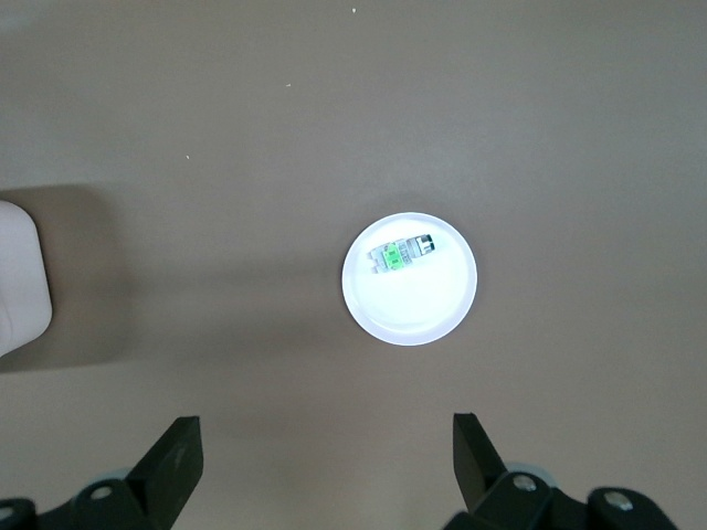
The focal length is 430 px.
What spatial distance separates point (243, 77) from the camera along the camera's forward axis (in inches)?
22.28

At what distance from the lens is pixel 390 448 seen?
24.98 inches

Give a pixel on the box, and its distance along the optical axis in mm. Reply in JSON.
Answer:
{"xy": [22, 282], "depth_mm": 538}

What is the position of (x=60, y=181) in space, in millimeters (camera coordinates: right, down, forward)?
(-408, -117, 584)

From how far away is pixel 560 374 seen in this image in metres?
0.62

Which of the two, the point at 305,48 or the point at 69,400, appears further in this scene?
the point at 69,400

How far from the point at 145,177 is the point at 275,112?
0.20 meters

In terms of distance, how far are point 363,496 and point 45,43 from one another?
77.4 centimetres

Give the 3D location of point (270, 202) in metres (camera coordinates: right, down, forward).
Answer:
(-0.118, -0.088, 0.588)

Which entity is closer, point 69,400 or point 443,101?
point 443,101

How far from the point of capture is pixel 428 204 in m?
0.59

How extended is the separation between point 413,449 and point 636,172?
0.51 metres

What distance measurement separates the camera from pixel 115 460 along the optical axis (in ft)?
2.09

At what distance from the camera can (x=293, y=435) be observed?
0.63 metres

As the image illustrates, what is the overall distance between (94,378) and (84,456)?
0.12 metres

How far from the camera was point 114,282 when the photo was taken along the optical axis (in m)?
0.60

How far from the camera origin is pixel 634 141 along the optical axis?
1.894 feet

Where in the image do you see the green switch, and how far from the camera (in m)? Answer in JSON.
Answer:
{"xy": [404, 254], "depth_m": 0.567}
